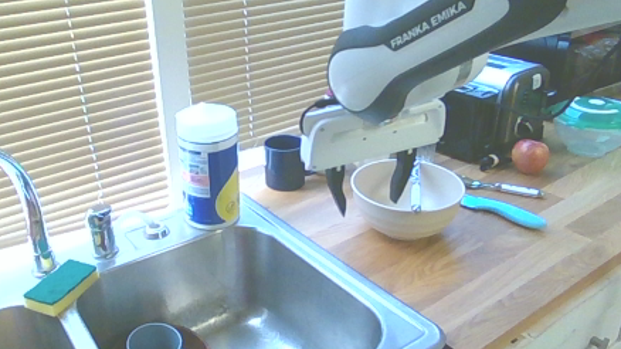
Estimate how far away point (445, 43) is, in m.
0.478
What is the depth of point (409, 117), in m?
0.753
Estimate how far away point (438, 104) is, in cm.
74.1
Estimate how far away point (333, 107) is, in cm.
73.1
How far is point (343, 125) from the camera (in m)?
0.731
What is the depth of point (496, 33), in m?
0.440
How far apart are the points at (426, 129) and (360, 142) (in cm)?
9.6
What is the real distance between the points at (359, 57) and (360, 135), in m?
0.211
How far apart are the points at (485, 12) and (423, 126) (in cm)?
33.7
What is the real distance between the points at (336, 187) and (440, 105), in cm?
17.7
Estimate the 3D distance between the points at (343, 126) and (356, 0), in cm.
16.6
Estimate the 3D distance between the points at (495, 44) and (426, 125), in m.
0.325
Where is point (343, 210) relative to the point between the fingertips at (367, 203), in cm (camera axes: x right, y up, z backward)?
-4.0, -0.8, 1.9
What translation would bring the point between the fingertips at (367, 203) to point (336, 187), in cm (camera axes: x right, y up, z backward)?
-5.5, 2.6, 4.4
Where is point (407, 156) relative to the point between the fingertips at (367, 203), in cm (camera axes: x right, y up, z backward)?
4.5, 7.0, 4.3
